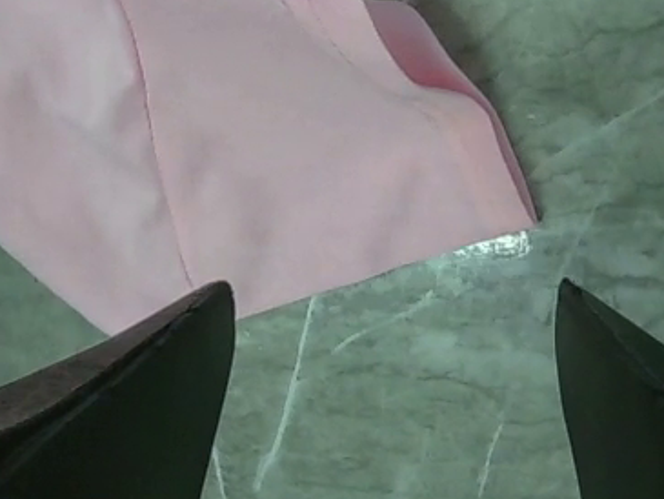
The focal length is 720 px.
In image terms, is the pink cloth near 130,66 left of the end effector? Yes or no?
Yes.

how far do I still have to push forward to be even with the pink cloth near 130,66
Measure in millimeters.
101 mm along the approach axis.

